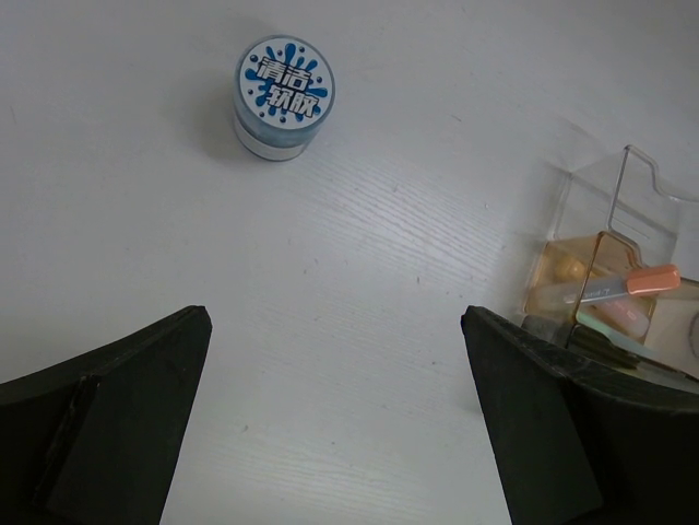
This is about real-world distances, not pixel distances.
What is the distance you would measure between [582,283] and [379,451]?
21.3 cm

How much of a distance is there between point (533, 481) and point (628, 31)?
1.658 ft

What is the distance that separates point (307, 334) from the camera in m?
0.341

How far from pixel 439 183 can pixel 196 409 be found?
26.9cm

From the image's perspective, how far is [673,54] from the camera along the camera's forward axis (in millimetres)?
448

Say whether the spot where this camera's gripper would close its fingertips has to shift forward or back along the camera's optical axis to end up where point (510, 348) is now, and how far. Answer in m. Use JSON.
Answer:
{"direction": "back", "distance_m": 0.040}

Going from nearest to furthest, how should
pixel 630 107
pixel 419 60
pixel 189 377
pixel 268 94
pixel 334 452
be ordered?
pixel 189 377, pixel 268 94, pixel 334 452, pixel 419 60, pixel 630 107

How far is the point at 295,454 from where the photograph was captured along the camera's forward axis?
1.107 feet

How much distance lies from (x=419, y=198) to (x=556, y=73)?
7.57 inches

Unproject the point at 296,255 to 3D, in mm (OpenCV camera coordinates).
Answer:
(-44, -11, 339)

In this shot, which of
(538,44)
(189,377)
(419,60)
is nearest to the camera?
(189,377)

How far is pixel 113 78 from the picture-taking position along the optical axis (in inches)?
11.98

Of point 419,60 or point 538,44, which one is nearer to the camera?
point 419,60

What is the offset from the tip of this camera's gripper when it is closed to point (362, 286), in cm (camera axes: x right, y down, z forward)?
(1.4, -0.2, 20.4)

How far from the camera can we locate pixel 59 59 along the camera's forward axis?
296 mm

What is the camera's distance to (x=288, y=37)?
10.59 inches

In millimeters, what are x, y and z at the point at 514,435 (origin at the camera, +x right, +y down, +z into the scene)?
(41, 42, 107)

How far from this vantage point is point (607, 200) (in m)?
0.348

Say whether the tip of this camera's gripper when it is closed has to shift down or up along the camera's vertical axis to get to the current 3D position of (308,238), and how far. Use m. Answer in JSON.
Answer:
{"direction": "up", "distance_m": 0.040}

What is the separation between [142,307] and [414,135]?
257 mm

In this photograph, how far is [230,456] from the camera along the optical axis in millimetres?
324

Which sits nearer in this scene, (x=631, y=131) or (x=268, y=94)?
(x=268, y=94)

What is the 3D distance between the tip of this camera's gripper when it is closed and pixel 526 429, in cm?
7.2

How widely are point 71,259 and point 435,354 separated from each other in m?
0.290

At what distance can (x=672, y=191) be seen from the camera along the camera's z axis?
0.447 m

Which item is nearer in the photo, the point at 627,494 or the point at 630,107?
the point at 627,494

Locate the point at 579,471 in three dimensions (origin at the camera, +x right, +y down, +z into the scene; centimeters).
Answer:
(4.1, 3.7, 7.6)
